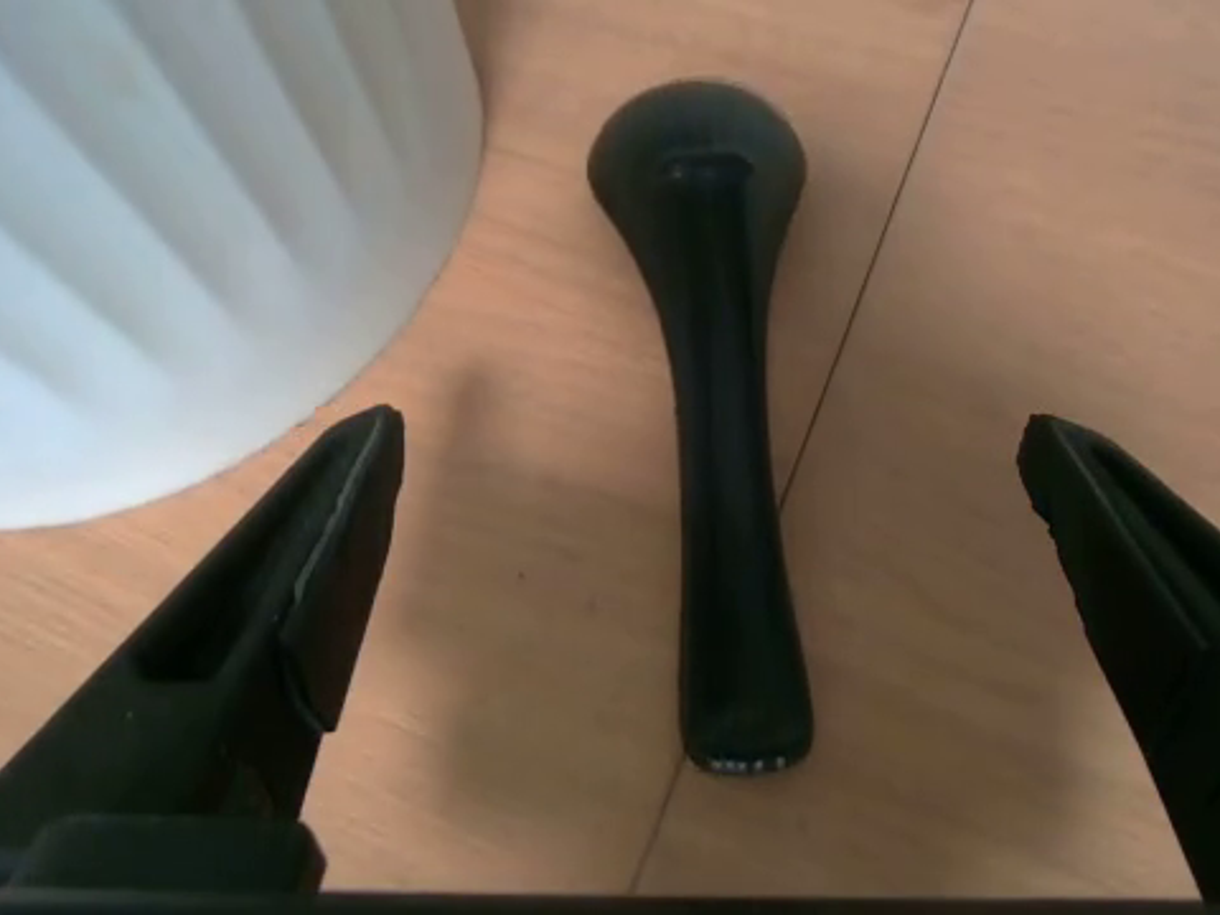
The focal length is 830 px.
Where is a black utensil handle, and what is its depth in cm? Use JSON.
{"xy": [697, 153], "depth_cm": 17.0}
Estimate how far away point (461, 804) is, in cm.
14.5
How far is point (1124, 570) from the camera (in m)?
0.102
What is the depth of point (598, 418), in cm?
17.4
